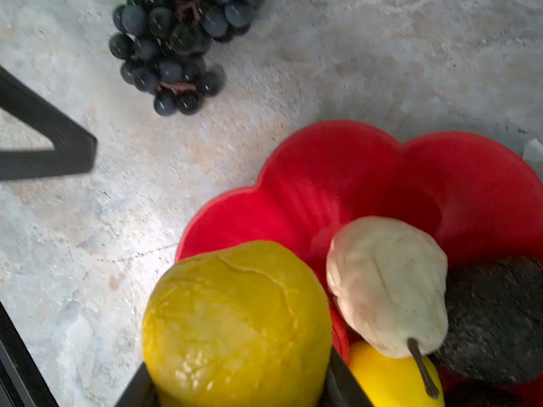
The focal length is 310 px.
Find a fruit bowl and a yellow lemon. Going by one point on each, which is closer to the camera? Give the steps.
Fruit bowl: pixel (445, 181), depth ≈ 19.2 cm
Yellow lemon: pixel (236, 321), depth ≈ 7.1 cm
Compare the depths: 7.1 < 19.2
Answer: yellow lemon
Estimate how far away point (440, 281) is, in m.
0.16
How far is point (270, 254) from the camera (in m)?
0.08
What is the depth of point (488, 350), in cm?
16.0
